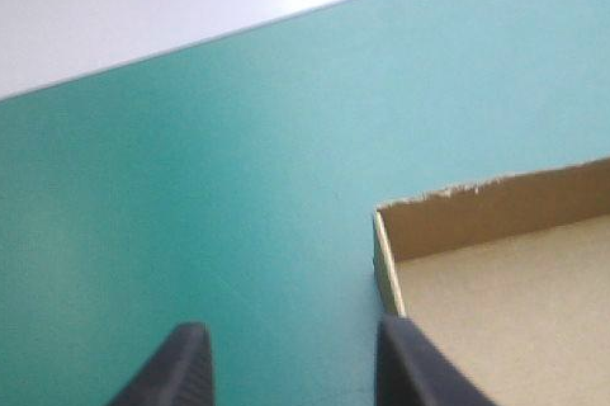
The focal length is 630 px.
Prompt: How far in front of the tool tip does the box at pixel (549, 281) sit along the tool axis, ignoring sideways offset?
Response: 11.2 inches.

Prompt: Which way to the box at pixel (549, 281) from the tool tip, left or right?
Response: Right.

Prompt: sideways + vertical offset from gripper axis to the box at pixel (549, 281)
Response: 7.2 inches to the right, 5.3 inches down.

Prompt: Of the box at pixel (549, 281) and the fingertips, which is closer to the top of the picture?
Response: The box at pixel (549, 281).

